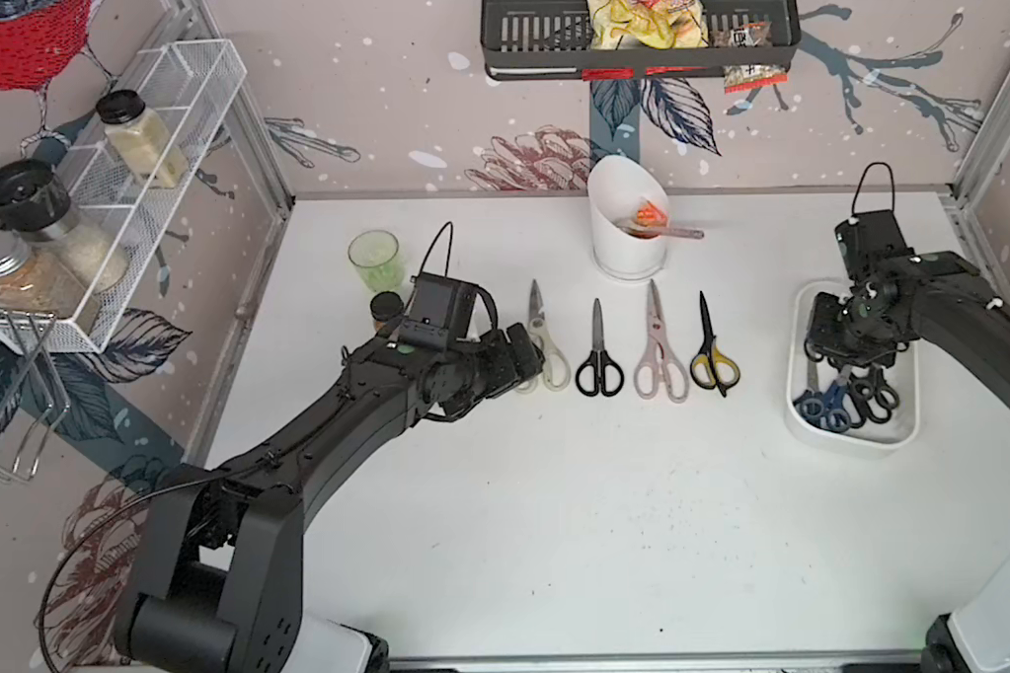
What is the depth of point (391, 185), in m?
1.26
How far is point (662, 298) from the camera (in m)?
1.08
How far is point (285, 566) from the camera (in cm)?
44.3
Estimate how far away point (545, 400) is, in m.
0.99
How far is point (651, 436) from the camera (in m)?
0.94
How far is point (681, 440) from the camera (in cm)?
94.4
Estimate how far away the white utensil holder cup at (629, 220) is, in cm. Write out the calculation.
Edge pixels: (629, 158), (629, 283)
Real size ≈ 19.2 cm
Apparent size = 283 − 158 = 125 px
Focal length ≈ 720 px
Distance = focal length × real size / apparent size = 720 × 19.2 / 125 = 110.6 cm
